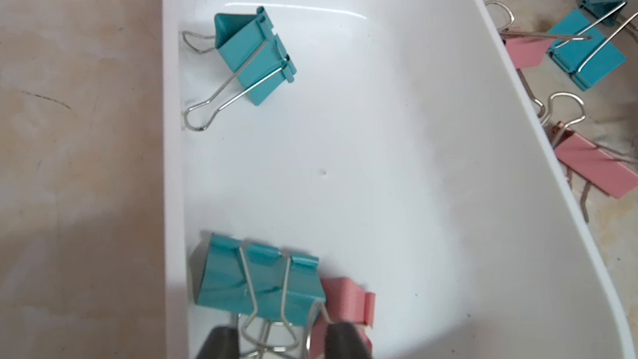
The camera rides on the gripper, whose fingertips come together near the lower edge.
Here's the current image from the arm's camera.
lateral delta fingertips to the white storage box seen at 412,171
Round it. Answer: Right: 3 in
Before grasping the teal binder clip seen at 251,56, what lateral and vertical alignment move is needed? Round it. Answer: Left: 0 in and up: 1 in
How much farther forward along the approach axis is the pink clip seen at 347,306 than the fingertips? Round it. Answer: 2 in
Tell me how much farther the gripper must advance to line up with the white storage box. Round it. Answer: 5 in
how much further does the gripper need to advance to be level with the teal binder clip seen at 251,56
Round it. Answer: 5 in
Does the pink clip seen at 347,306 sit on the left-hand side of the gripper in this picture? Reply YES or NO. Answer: NO
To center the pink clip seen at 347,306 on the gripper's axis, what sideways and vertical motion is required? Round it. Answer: Right: 1 in and down: 2 in
